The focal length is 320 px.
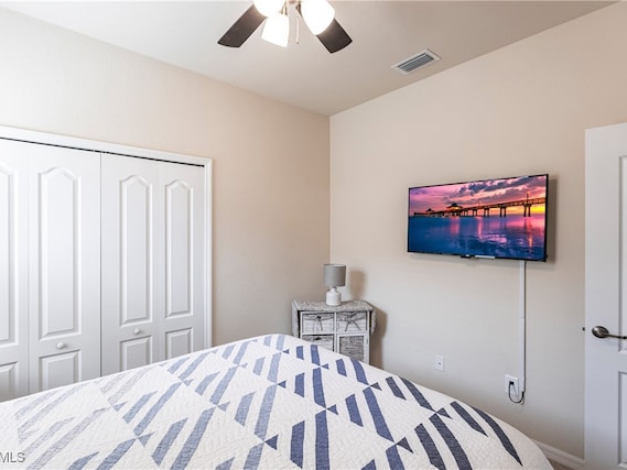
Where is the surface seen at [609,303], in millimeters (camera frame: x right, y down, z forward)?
(1554, 359, 1771)

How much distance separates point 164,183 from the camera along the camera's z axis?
2360 mm

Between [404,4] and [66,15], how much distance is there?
1.95 metres

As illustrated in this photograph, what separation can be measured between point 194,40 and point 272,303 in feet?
7.13

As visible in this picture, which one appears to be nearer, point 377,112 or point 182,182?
point 182,182

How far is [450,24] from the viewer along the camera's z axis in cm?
200

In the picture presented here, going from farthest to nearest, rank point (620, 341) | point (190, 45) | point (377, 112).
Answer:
point (377, 112) > point (190, 45) > point (620, 341)

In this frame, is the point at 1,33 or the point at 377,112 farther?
the point at 377,112

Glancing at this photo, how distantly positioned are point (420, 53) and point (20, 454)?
2.87m

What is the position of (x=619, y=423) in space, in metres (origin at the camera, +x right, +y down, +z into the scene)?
(1.57, 0.97, 1.74)

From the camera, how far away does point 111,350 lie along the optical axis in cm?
214

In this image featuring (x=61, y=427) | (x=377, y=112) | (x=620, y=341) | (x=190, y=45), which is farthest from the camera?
(x=377, y=112)

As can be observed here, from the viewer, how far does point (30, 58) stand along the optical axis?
184 centimetres

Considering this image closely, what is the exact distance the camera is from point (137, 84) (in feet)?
7.36

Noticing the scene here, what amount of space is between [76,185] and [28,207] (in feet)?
0.92

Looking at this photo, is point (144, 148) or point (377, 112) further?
point (377, 112)

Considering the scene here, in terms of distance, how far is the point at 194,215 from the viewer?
2515 mm

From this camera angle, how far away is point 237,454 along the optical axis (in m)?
1.01

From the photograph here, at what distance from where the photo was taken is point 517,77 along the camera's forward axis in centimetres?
220

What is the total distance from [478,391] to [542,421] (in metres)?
0.39

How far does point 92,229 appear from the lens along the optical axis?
2.05 m

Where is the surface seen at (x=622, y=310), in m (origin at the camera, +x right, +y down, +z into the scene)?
(1.59, 0.39, 1.74)

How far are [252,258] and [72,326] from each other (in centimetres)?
138
